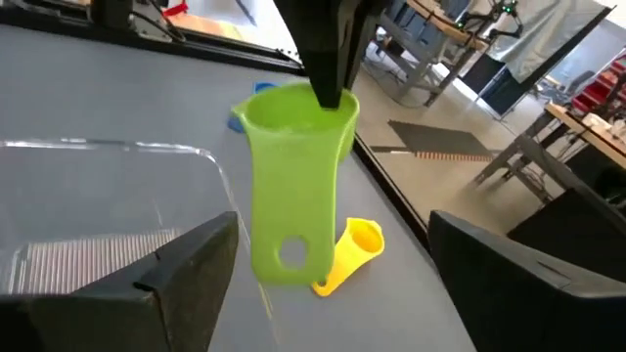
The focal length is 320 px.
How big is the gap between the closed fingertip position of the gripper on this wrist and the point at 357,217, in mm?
362

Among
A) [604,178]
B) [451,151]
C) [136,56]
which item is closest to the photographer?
[136,56]

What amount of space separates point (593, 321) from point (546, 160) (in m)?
3.186

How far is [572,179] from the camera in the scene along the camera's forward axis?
95.39 inches

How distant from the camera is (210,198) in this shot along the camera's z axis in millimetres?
361

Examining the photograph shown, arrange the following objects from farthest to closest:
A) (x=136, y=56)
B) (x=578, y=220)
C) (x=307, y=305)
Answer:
(x=578, y=220) → (x=136, y=56) → (x=307, y=305)

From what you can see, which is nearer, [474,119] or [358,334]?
[358,334]

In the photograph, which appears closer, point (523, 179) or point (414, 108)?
point (523, 179)

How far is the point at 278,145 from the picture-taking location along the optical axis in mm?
135

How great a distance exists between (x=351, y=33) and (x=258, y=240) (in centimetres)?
13.1

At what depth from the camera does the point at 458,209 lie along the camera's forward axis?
247.1 cm

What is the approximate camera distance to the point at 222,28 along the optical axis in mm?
746

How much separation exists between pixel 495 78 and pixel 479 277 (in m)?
5.386

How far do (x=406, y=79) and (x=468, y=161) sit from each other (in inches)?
59.80

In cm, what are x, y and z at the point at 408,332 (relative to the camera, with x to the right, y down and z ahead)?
(10.9, 17.7, 36.0)

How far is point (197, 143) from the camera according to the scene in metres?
0.432

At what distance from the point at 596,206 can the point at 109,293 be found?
2817mm

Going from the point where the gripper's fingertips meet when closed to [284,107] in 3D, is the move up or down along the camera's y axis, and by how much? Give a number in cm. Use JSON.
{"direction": "up", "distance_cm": 6.1}

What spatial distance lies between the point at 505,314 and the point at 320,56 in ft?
0.486

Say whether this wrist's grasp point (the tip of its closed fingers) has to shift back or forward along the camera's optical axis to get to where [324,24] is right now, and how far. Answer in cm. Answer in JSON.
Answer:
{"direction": "forward", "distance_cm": 5.8}

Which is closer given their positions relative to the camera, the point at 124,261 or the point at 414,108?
the point at 124,261

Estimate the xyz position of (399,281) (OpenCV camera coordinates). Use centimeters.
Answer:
(11.2, 13.5, 41.1)

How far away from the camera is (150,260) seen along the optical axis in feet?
0.234

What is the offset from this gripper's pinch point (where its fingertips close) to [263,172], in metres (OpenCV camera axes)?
(-0.029, -0.020, 0.016)

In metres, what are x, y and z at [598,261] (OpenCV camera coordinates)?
(1.836, 0.546, 2.036)

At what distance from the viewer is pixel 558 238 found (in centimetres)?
223.4

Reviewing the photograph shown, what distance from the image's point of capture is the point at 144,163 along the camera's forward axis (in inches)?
11.48
